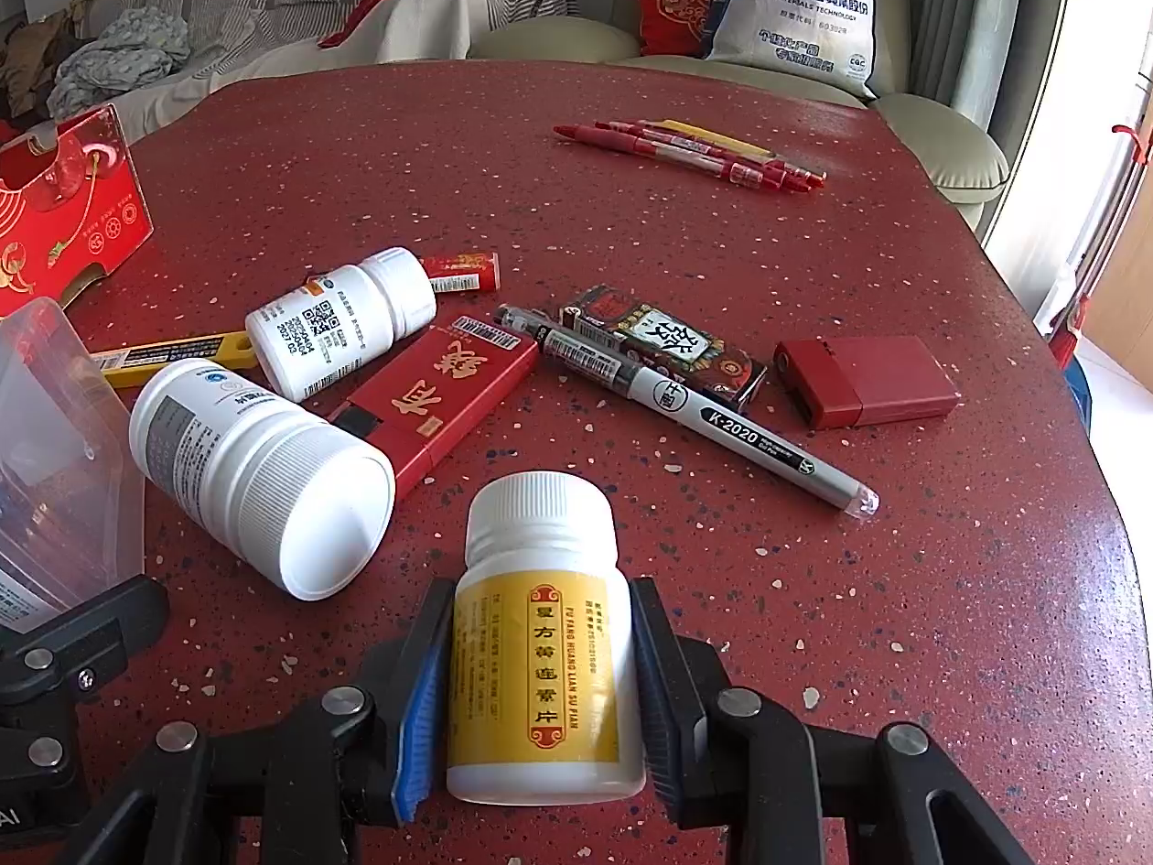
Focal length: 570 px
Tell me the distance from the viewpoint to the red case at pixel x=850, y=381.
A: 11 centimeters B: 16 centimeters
B
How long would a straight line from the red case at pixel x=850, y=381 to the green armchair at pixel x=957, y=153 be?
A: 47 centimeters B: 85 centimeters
B
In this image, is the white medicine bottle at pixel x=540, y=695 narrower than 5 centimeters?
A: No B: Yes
B
